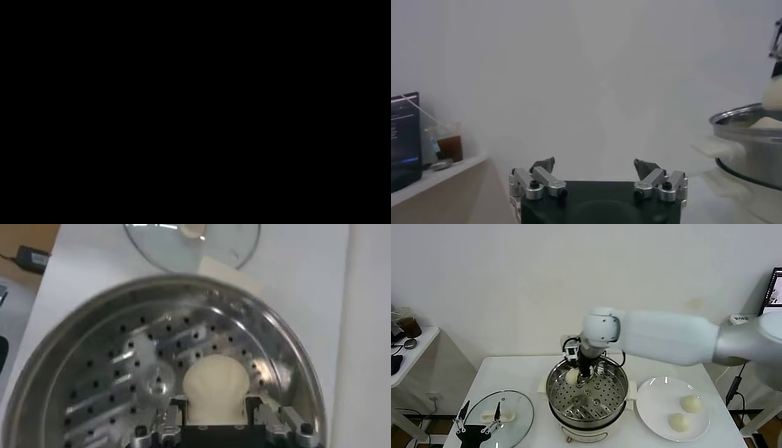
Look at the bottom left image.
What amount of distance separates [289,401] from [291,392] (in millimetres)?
13

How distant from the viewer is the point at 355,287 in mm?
558

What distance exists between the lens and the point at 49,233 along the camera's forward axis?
118.1cm

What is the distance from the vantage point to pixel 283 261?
54.2cm

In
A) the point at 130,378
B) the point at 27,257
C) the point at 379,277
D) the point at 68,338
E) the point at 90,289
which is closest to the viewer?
the point at 68,338

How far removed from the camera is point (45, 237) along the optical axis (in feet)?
3.851

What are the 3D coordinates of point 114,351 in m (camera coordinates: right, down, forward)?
(-0.096, 0.018, 0.300)

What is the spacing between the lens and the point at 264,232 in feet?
1.789

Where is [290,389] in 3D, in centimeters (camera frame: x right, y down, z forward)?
(11.4, 6.4, 29.4)

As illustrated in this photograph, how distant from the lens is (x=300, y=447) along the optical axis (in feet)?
0.468

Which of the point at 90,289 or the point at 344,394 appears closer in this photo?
the point at 90,289

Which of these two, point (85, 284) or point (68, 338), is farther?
point (85, 284)

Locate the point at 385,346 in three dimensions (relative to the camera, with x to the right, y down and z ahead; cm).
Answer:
(35.2, 2.0, 45.3)

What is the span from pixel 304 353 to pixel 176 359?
0.149 metres

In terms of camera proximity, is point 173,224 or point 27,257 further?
point 27,257

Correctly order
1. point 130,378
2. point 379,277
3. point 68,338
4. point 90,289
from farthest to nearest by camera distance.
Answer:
point 379,277, point 90,289, point 130,378, point 68,338

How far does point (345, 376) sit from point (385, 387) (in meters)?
0.088

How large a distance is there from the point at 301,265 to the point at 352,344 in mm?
202

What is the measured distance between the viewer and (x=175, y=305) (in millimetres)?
316

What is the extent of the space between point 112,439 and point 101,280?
29.3cm

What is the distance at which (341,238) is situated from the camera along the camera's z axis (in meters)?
0.589

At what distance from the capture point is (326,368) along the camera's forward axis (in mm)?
518

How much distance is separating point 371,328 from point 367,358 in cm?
6.1
